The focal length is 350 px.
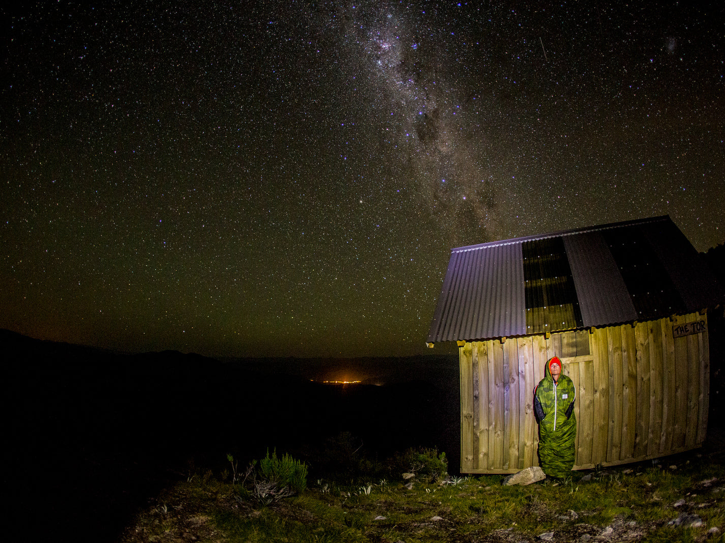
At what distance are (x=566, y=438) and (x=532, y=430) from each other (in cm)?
77

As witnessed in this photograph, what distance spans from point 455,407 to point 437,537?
2315 cm

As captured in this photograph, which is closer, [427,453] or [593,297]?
[593,297]

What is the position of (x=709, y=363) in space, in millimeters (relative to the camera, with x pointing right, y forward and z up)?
(7568, 7517, -2021)

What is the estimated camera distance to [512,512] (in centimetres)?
511

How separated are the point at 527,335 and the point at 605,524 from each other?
11.7ft

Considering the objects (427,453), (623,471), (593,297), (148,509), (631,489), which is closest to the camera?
(148,509)

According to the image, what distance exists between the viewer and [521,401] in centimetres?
733

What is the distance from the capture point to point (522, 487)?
20.7 ft

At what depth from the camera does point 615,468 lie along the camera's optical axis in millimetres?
6896

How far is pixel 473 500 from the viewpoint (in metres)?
5.93

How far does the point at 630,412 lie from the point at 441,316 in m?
4.24

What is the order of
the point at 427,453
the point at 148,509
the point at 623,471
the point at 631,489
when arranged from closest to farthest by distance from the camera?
the point at 148,509
the point at 631,489
the point at 623,471
the point at 427,453

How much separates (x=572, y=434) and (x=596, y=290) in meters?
3.12

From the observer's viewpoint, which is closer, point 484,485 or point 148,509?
point 148,509

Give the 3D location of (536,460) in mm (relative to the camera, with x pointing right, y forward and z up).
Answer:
(3551, 7109, -3868)

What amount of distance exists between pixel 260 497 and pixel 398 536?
83.5 inches

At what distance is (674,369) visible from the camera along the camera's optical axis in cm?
718

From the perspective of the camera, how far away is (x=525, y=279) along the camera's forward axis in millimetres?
8759

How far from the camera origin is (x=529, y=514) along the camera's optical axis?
5.00m

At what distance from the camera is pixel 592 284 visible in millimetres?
7864

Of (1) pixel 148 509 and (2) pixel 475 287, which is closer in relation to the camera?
(1) pixel 148 509

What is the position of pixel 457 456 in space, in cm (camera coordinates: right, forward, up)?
(318, 1164, -616)
